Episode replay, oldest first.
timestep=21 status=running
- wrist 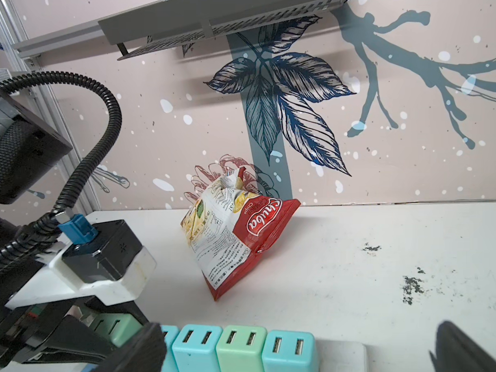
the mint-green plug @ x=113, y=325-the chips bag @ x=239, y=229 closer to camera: The mint-green plug.
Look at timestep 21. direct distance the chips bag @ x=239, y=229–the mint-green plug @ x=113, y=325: 8.2 inches.
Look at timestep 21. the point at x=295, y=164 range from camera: 24.3 inches.
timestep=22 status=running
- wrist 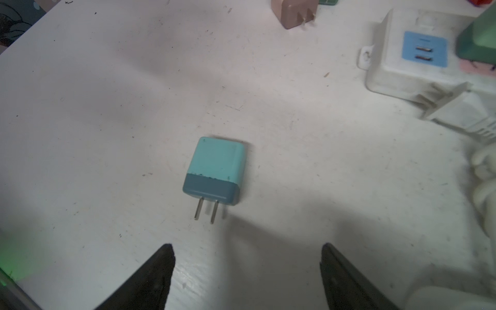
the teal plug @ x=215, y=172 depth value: 5.2 inches.
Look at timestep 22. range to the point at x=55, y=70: 8.9 inches.
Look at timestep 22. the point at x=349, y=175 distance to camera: 5.9 inches.
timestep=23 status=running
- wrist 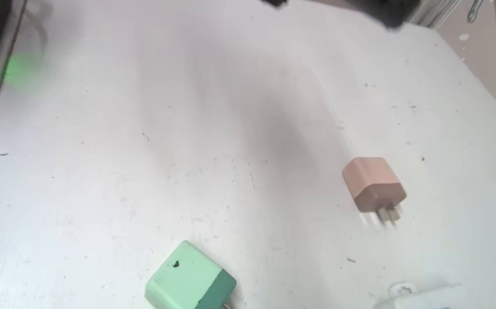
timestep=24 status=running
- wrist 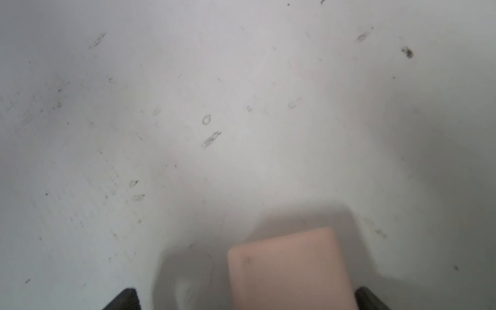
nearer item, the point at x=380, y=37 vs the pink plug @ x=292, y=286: The pink plug @ x=292, y=286.
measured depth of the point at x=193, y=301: 4.1 inches.
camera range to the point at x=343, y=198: 4.2 inches.
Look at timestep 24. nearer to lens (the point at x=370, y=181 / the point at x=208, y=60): The point at x=370, y=181.
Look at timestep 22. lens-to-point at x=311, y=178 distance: 5.9 inches.
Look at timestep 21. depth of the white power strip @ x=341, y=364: 9.3 inches.
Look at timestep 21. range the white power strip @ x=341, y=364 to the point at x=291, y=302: 5.0 inches.
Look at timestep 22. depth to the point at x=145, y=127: 7.2 inches.
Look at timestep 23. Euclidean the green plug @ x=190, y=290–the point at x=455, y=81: 22.6 inches.
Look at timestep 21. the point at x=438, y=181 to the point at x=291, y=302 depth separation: 5.3 inches.
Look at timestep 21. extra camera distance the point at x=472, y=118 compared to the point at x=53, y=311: 7.7 inches.
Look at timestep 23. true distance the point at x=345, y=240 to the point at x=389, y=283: 1.9 inches.
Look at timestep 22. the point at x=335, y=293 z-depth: 3.2 inches.
